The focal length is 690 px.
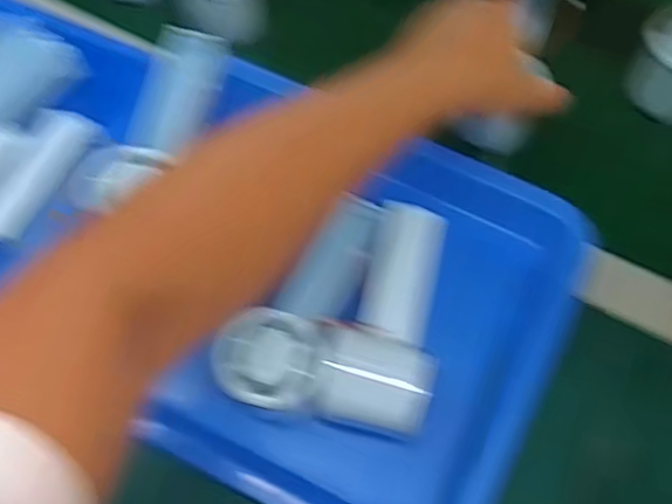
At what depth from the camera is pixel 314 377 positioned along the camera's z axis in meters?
0.388

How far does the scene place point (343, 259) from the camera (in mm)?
446

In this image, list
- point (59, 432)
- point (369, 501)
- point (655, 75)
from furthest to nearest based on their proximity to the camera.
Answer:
1. point (655, 75)
2. point (369, 501)
3. point (59, 432)

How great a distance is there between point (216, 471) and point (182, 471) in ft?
0.246

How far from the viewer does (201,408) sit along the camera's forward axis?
439 millimetres

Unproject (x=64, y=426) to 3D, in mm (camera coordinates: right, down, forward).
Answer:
(-102, 67, 261)

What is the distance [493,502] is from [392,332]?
116 mm

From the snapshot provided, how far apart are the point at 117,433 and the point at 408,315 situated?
202 mm

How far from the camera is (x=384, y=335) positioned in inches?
16.37

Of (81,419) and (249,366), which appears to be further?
(249,366)

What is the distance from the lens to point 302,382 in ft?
1.273

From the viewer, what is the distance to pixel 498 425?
40.5 centimetres

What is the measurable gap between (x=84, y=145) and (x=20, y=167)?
4.6cm

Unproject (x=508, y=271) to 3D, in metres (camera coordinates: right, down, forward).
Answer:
(0.117, 0.014, 0.459)

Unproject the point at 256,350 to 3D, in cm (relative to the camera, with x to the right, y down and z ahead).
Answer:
(-4.5, 5.7, 39.6)

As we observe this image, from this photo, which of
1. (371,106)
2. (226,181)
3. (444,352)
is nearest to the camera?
(226,181)

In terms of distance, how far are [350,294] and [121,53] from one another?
27.8 cm

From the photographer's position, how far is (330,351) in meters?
0.396

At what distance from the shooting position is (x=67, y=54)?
0.537m

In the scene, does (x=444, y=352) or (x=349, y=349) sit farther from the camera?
(x=444, y=352)

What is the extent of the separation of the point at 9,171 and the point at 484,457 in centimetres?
37.2

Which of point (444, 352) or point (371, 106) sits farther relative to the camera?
point (444, 352)

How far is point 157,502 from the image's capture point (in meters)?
0.467
